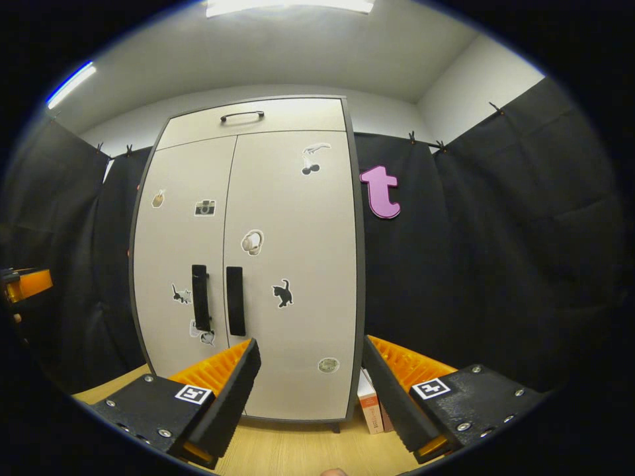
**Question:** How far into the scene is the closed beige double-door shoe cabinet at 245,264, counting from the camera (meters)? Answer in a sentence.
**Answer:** The closed beige double-door shoe cabinet at 245,264 lies at roughly 0.386 metres from the camera.

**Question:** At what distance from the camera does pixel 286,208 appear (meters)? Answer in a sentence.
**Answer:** Pixel 286,208 appears at a camera distance of 0.409 metres.

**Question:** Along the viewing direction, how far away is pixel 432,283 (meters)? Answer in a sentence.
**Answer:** Seen from the camera, pixel 432,283 lies at a depth of 0.919 metres.

